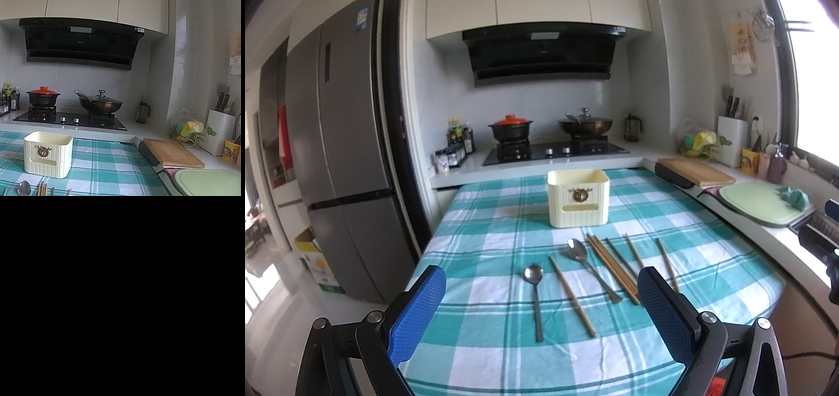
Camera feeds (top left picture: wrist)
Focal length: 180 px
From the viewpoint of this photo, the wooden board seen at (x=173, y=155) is 76 cm away.
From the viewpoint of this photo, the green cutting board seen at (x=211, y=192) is 47 cm away.
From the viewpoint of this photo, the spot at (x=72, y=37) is 134 cm away.
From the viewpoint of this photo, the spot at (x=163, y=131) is 122 cm away.
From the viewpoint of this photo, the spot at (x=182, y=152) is 83 cm away.
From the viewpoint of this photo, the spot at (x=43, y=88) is 124 cm away.
